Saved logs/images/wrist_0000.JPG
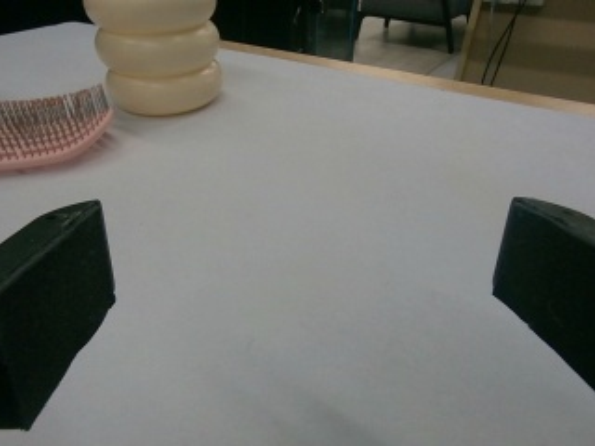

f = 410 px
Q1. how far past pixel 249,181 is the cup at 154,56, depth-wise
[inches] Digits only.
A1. 2

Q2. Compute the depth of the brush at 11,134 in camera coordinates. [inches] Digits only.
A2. 11

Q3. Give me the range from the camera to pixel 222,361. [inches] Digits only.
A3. 6

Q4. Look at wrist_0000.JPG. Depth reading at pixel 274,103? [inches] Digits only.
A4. 14

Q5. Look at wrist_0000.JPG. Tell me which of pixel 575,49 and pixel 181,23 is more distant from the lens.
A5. pixel 575,49

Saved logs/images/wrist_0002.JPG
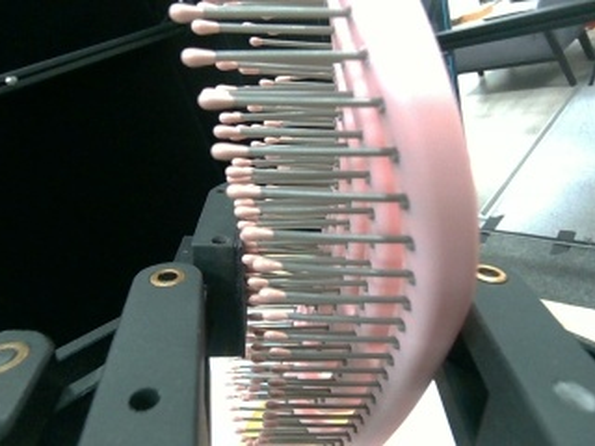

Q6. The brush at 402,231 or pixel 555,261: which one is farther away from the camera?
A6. pixel 555,261

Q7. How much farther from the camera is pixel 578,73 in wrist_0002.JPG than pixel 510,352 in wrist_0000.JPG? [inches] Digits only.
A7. 108

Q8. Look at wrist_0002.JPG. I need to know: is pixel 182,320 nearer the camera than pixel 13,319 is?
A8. Yes

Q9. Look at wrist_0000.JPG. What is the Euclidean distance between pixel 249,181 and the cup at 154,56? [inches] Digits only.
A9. 5

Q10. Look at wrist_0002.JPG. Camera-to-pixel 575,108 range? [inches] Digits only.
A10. 97

